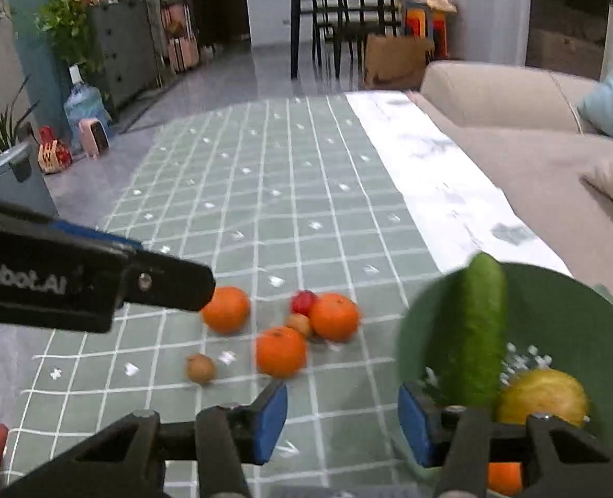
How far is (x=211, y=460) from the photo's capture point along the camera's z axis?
6.7 centimetres

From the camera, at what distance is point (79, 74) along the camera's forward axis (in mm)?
2216

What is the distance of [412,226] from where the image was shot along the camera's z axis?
0.47 m

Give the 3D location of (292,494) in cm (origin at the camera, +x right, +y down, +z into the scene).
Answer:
(-0.3, 3.9, 5.3)

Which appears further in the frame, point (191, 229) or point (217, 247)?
point (191, 229)

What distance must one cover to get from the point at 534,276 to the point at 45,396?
18.84 inches

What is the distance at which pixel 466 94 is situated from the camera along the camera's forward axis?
831 mm

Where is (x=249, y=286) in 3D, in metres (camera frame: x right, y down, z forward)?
(-0.061, 0.039, 0.417)

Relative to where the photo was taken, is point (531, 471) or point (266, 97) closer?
point (531, 471)

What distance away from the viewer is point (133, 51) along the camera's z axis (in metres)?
2.92

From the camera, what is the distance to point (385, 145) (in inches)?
26.88

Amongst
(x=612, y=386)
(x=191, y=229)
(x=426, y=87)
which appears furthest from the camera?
(x=426, y=87)

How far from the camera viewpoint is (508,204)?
0.50 meters

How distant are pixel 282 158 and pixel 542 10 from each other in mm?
4316

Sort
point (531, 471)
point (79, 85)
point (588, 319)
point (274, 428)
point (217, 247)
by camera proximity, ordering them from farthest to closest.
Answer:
point (79, 85)
point (217, 247)
point (588, 319)
point (274, 428)
point (531, 471)

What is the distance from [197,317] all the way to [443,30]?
9.238 feet

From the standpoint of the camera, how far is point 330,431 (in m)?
0.28

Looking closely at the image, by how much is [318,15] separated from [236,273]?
3.75 meters

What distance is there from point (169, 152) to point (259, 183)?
0.976 feet

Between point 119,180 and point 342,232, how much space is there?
1.65 m

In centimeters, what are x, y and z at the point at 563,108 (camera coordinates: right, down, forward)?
(63.7, -38.4, 80.1)

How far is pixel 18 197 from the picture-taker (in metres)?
1.29

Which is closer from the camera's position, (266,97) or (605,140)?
(605,140)
